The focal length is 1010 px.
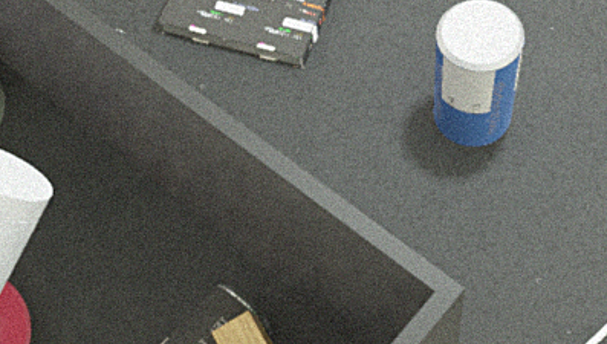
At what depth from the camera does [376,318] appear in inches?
26.94

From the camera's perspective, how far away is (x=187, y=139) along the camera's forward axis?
68.5cm

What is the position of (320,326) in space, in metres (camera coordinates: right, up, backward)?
(0.013, -0.119, -0.780)

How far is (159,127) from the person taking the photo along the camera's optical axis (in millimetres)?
713

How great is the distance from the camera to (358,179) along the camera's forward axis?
840 millimetres

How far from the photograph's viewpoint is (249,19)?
35.68 inches

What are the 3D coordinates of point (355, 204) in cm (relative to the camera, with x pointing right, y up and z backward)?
(4.3, -2.6, -82.9)

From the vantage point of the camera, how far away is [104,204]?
2.783 ft

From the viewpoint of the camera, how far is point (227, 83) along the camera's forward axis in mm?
897

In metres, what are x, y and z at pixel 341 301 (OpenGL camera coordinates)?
(0.027, -0.092, -0.717)

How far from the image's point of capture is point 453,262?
79.7 cm

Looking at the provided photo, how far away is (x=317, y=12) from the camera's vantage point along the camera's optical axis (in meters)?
0.90
